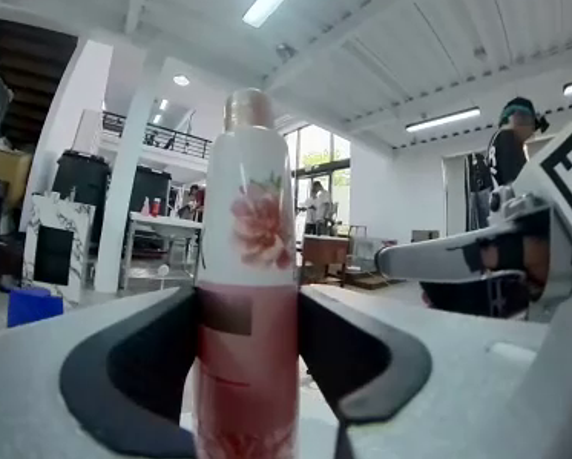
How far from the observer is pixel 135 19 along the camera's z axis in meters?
1.381

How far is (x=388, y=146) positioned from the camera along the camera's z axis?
16.442ft

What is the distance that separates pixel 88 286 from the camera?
180.0cm

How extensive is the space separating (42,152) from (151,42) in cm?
172.8

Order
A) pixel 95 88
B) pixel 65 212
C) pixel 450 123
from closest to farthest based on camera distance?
pixel 65 212, pixel 95 88, pixel 450 123

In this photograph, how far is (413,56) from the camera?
84.19 inches

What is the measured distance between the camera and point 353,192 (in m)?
5.835

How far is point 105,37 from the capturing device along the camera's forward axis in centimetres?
146.7

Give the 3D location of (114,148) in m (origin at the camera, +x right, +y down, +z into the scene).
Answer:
(-5.257, -2.299, 5.572)

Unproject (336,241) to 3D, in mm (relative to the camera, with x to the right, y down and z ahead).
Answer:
(751, 191, 3522)

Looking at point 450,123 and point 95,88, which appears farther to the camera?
point 450,123

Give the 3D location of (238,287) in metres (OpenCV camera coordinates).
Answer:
(-0.017, 0.022, 0.086)

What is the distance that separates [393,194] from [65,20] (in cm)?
640.0

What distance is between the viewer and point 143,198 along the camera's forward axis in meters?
2.217

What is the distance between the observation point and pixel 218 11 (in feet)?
5.214

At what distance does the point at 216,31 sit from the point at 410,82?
103.84 inches

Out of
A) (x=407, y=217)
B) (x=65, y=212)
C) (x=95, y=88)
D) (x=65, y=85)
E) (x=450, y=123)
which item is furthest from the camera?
(x=407, y=217)

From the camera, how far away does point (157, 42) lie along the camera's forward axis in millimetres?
1791

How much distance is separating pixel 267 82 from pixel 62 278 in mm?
3215

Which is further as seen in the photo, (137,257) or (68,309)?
(137,257)

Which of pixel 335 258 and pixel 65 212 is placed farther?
pixel 335 258

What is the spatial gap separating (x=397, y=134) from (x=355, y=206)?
205.8 cm

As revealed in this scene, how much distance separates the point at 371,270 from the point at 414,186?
2116mm
